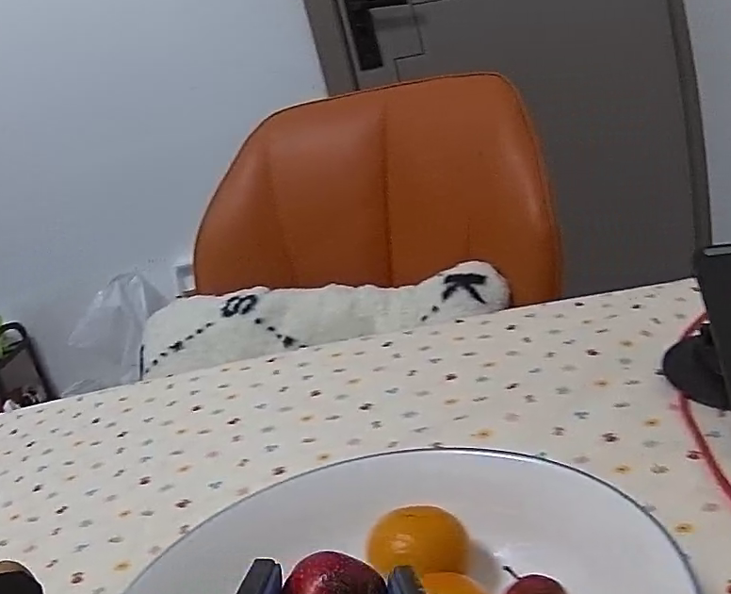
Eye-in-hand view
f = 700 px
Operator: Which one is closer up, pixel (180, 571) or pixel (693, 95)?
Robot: pixel (180, 571)
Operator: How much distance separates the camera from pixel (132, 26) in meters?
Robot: 1.59
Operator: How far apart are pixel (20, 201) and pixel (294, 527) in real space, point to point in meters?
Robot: 1.77
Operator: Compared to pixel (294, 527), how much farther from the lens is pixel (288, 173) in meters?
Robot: 0.59
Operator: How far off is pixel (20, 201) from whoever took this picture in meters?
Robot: 1.75
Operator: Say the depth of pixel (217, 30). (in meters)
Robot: 1.59
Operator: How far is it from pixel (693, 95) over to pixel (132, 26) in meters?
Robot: 1.37
